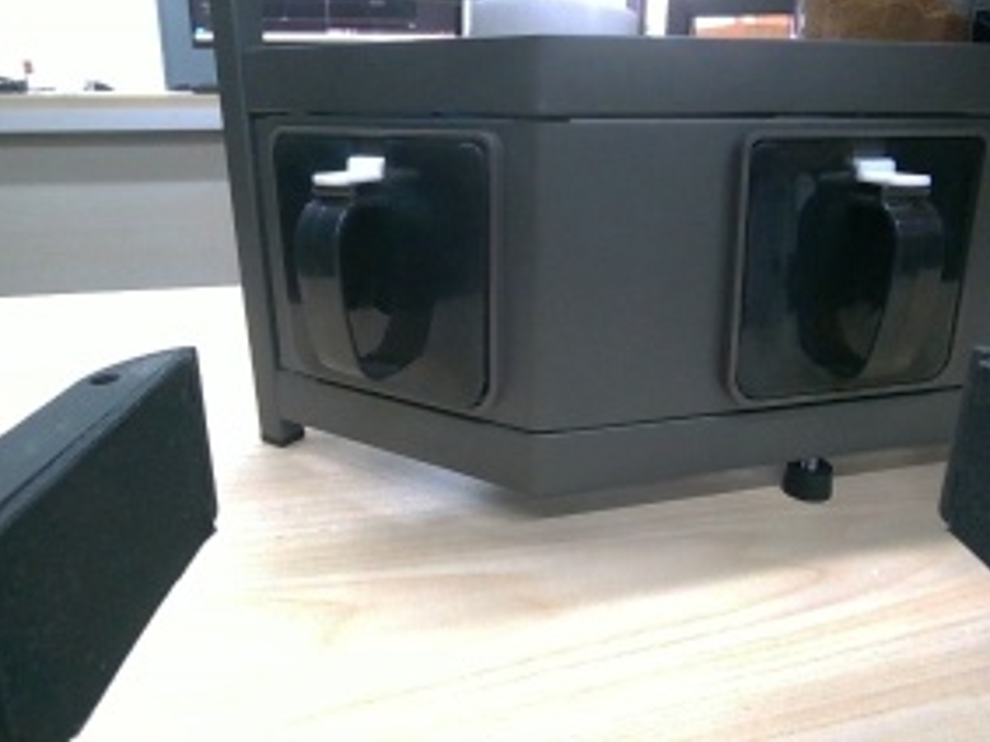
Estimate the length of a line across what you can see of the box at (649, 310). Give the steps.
Actual span ≈ 9.2 cm
Endpoints: (634, 482), (673, 40)
Span in the image = √((673 − 634)² + (482 − 40)²) = 444 px
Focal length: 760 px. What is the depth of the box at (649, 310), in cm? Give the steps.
Depth = focal length × actual span / span in the image = 760 × 9.2 / 444 = 15.7 cm
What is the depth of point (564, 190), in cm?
14.5
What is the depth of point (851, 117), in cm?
16.0
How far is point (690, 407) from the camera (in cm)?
16.7
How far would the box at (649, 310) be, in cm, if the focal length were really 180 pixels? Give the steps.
Depth = focal length × actual span / span in the image = 180 × 9.2 / 444 = 3.7 cm
